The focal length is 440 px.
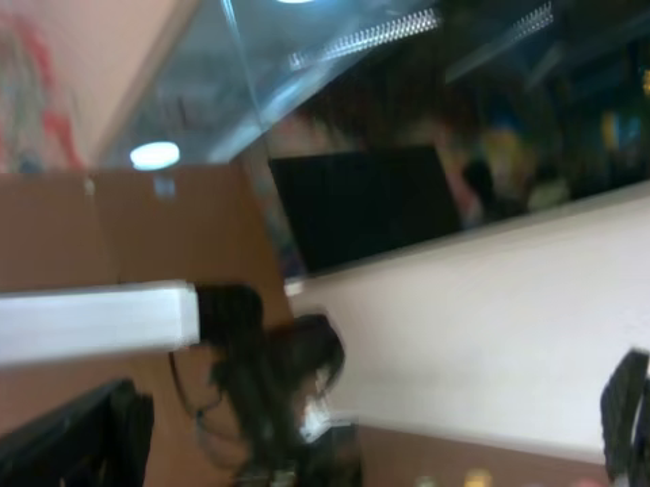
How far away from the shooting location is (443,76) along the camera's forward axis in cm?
111.3

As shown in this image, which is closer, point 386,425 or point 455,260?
point 455,260

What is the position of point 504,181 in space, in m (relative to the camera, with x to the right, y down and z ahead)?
(0.449, -0.154, 1.067)

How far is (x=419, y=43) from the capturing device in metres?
1.08

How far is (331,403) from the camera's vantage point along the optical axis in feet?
3.95

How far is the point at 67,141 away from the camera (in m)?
1.29

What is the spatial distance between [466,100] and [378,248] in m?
0.45

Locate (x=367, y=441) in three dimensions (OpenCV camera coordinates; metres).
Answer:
(0.100, 0.457, 1.006)

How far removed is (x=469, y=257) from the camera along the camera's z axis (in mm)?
773

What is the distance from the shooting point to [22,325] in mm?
356

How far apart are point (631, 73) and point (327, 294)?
82.4cm

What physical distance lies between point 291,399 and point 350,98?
94.0cm

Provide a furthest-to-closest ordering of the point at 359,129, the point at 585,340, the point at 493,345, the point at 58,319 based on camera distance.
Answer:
1. the point at 359,129
2. the point at 493,345
3. the point at 585,340
4. the point at 58,319

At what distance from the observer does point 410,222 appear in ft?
3.91

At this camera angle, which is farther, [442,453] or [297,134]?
[297,134]

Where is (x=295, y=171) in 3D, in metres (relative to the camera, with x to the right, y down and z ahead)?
(-0.076, -0.195, 1.193)

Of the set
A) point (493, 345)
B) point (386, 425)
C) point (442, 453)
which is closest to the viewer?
point (493, 345)

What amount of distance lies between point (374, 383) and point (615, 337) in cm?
56.5

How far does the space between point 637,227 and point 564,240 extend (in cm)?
9.9

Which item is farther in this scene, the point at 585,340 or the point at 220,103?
the point at 220,103

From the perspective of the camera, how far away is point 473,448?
0.82m

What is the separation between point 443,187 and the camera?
3.938 feet

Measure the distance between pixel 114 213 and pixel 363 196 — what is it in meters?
0.60
